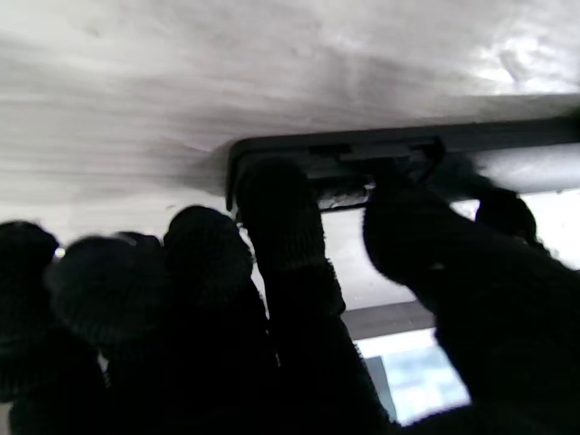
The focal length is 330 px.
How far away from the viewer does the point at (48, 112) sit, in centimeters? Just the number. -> 6.1
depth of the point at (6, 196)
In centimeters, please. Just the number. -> 8.1
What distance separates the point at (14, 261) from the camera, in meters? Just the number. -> 0.059
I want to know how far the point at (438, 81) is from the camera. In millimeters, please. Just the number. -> 83
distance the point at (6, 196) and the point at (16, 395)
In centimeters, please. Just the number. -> 5.0
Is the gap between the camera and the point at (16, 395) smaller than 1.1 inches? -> No
